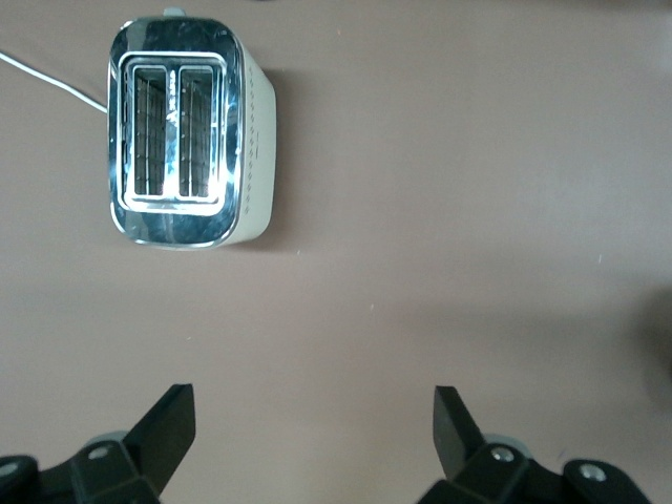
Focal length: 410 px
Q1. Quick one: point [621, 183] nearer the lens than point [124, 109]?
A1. No.

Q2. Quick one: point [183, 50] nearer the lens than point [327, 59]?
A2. Yes.

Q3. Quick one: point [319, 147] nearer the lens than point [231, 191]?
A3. No.

